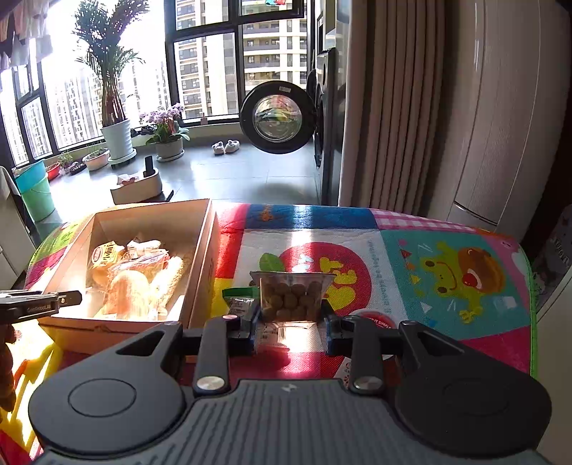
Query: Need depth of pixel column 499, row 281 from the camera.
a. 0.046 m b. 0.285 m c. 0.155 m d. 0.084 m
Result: b.
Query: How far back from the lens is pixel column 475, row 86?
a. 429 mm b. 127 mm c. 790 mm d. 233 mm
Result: a.
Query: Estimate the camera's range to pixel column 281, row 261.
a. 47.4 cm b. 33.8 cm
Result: b.
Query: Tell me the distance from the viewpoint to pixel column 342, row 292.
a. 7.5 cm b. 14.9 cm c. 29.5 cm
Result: c.
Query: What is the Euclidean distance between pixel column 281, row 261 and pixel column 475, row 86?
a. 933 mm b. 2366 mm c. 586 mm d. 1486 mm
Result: c.
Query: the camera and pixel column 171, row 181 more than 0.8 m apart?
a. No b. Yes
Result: b.
